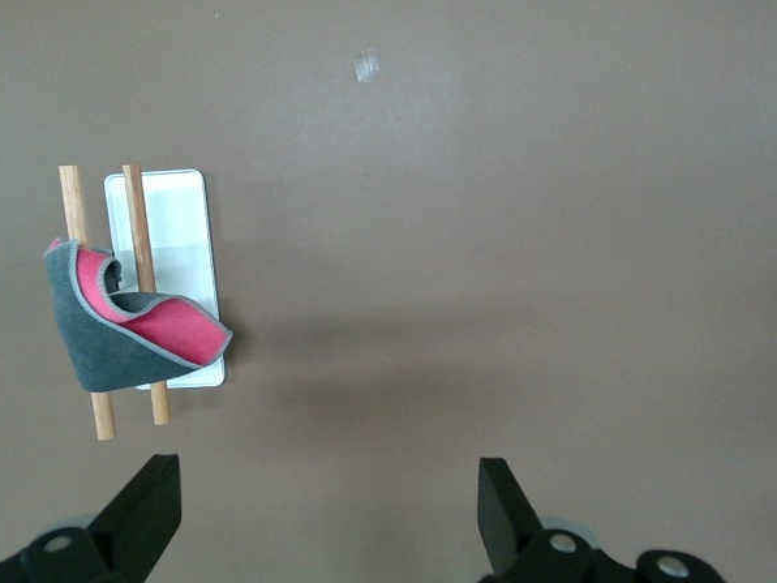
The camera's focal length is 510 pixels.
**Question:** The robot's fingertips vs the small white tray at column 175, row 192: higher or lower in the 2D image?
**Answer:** Lower.

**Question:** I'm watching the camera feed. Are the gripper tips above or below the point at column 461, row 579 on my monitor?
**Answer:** Above.

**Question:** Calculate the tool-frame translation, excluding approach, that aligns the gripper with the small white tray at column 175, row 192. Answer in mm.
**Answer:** Left by 192 mm; up by 118 mm.

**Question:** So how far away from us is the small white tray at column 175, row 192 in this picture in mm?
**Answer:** Approx. 539 mm.

